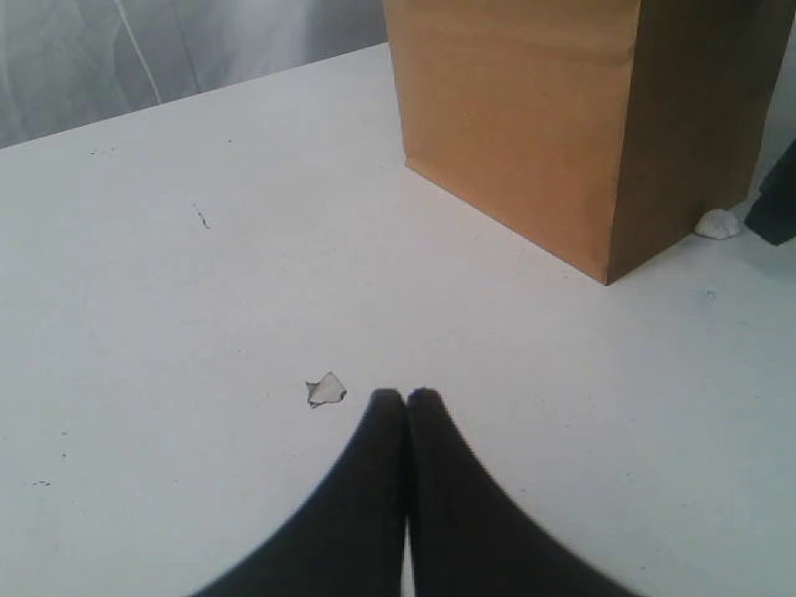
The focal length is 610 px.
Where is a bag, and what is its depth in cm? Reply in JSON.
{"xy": [592, 123], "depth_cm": 31.0}
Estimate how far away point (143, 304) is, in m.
0.403
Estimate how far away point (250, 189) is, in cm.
50.7
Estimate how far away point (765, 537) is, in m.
0.236
